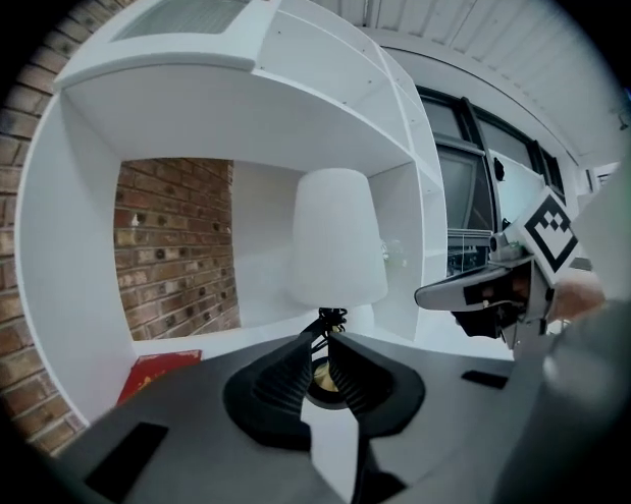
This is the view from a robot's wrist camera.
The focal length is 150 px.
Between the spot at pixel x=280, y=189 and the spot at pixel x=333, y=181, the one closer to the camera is the spot at pixel x=333, y=181.
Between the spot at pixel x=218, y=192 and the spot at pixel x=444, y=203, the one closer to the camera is the spot at pixel x=444, y=203.
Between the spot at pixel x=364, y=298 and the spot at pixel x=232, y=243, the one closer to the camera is the spot at pixel x=364, y=298.
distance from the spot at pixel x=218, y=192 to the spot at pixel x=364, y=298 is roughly 33.5 inches
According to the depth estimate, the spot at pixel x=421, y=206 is 13.2 inches from the camera.
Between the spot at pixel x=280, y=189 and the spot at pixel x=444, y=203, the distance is 30.8 inches.
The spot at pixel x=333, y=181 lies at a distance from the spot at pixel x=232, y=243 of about 32.0 inches.
